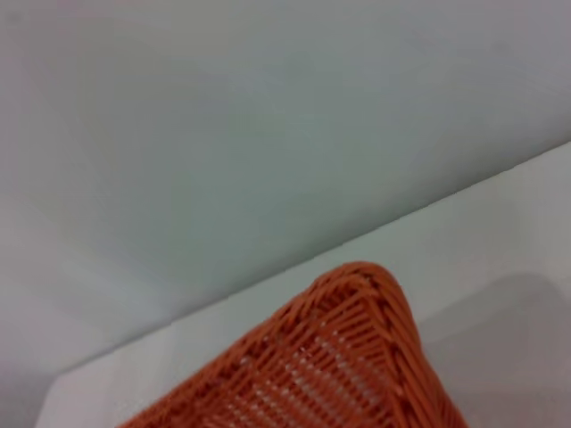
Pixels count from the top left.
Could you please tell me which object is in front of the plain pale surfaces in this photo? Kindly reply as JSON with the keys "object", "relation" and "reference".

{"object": "orange-red basket", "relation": "in front of", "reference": "plain pale surfaces"}

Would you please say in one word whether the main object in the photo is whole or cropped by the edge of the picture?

Cropped

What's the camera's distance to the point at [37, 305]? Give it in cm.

61.1 centimeters, roughly.

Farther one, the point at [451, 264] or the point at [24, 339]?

The point at [24, 339] is more distant.

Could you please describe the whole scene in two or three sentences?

An orange-red woven basket comes into view at the bottom of the photo, with only part of it showing. Behind it are plain white to grey surfaces that meet along a slanted line. A soft shadow falls on the pale surface to the right of the basket.

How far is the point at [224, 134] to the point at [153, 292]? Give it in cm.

Close to 25.4 centimeters.

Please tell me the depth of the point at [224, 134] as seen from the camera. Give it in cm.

Somewhere near 39.1 centimeters.

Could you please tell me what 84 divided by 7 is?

It is 12.

